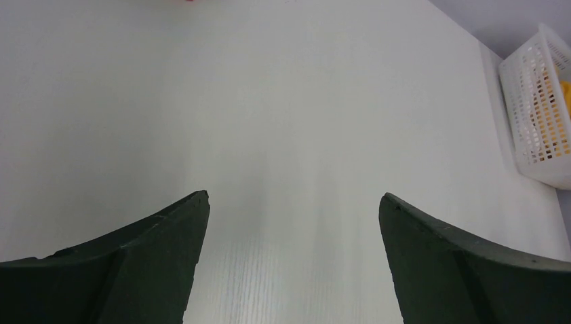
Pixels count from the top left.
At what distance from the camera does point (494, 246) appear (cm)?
Approximately 7.9 cm
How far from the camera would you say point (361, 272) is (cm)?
Approximately 31.6 cm
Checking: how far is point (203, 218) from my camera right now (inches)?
Approximately 5.7 in
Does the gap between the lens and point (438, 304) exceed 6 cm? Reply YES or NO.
YES
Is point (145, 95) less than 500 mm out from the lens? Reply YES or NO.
YES
